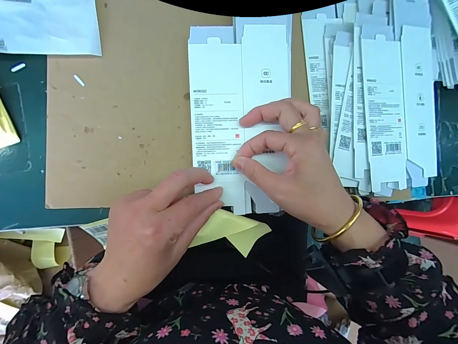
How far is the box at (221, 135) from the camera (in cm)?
26.7
